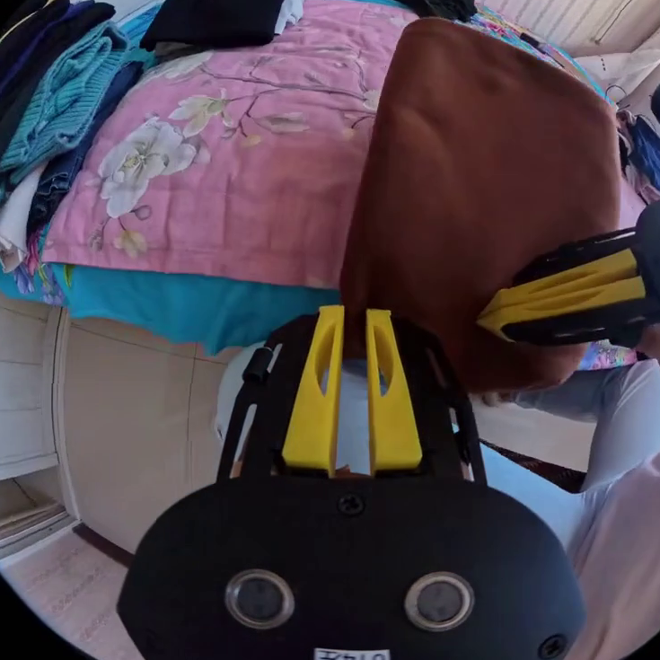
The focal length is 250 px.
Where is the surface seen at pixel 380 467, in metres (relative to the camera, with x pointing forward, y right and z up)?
(0.062, 0.013, -0.037)

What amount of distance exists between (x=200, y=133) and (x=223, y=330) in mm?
202

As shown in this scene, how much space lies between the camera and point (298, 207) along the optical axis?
0.657 feet

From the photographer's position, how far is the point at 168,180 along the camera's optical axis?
185 mm

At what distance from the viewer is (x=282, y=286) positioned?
21.2 cm

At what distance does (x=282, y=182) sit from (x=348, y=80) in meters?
0.18

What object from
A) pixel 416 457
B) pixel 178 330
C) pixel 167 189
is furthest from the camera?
pixel 178 330

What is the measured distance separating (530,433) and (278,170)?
3.816ft

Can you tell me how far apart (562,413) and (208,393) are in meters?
1.01

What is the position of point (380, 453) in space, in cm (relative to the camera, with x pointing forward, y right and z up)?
(6.4, 1.3, -3.4)

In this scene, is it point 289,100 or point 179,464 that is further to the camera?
point 179,464

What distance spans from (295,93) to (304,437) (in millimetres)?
320

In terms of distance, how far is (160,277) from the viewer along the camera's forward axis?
0.675 feet

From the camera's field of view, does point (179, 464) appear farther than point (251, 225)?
Yes

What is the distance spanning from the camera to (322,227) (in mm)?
203

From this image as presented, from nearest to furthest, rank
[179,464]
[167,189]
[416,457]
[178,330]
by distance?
[416,457] < [167,189] < [178,330] < [179,464]

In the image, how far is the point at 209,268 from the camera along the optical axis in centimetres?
20.2

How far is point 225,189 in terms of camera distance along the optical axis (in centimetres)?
19.3

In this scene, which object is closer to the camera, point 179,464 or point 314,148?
point 314,148

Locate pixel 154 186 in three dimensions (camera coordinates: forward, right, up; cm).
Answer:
(18.3, -17.2, 12.9)

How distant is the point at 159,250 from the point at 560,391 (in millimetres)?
838

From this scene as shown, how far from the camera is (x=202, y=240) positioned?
0.20m

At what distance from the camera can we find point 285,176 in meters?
0.20
